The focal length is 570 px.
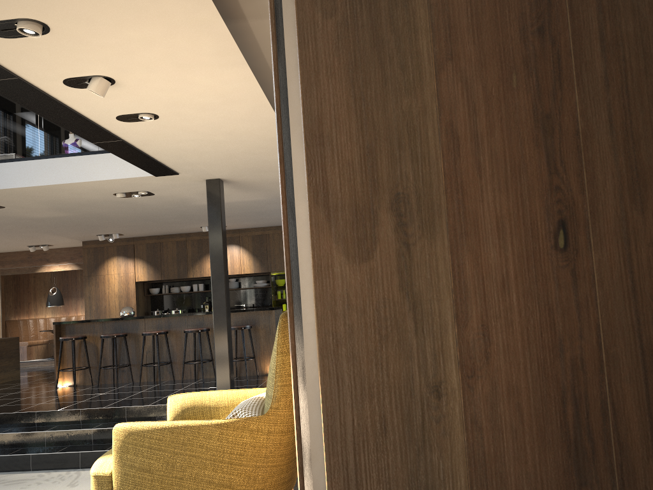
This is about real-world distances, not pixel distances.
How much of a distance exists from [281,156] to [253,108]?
3440mm

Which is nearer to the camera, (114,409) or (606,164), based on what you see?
(606,164)

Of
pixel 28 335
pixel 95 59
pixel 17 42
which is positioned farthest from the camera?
pixel 28 335

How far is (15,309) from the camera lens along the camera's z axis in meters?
13.7

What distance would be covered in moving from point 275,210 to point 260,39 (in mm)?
5874

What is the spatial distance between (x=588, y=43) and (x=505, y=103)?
0.73ft

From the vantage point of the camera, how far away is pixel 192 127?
4950 mm

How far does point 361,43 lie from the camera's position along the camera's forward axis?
1.28 m

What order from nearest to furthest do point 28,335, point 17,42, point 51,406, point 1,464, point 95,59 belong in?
point 17,42
point 95,59
point 1,464
point 51,406
point 28,335

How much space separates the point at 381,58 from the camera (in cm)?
127

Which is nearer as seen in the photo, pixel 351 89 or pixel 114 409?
pixel 351 89

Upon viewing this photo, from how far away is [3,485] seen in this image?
18.9ft

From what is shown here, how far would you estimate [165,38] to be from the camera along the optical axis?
3.27m

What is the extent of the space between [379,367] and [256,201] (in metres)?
7.78

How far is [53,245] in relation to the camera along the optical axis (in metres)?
12.7

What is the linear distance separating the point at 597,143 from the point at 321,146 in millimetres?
599

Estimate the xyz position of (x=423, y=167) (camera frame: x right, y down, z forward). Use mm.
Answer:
(214, -188, 1247)

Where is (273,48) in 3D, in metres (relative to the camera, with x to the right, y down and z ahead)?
(-0.12, -0.47, 1.31)

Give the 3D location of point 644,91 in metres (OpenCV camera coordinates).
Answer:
(0.68, -0.35, 1.22)

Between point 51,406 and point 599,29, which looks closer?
point 599,29

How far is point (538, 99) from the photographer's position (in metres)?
1.24

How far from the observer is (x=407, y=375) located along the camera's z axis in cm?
122

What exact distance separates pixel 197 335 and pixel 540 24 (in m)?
8.27
